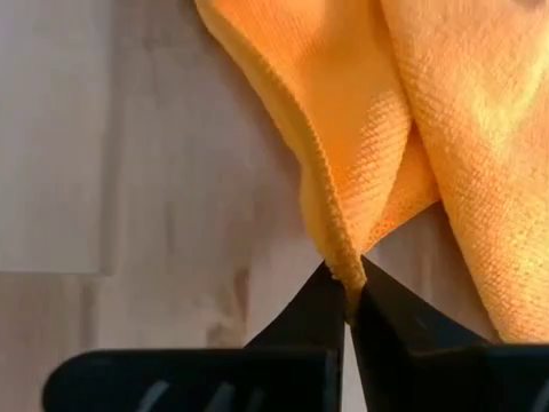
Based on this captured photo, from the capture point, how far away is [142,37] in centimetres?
12.5

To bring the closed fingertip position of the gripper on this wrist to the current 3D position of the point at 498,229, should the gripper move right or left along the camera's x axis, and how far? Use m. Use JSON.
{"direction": "right", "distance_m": 0.053}

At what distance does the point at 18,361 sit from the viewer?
11.9cm

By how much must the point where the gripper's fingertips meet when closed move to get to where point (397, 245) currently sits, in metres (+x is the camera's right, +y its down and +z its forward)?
(0.022, -0.005, 0.018)

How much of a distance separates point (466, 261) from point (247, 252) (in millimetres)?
75

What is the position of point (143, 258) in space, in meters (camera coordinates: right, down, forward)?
(-0.041, 0.017, 0.122)

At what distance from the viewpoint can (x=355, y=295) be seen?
0.275 feet

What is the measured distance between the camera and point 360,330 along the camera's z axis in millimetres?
83

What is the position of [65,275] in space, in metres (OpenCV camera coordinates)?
(-0.064, 0.021, 0.121)

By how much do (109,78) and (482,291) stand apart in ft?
0.465

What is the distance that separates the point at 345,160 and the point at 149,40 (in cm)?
7.6

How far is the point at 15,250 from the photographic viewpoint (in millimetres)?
121

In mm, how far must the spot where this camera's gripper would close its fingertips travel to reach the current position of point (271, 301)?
29

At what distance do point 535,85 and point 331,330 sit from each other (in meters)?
0.120

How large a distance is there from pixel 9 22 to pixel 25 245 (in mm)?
70

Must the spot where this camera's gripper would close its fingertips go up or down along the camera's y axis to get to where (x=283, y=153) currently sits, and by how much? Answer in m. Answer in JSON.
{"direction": "up", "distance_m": 0.036}

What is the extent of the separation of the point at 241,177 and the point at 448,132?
0.225 ft

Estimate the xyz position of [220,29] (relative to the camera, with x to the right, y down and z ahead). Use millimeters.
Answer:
(-17, -57, 121)

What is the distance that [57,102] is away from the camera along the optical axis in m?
0.123

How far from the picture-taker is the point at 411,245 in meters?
0.126

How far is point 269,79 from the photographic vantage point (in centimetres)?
11.6

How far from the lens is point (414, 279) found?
0.411 feet
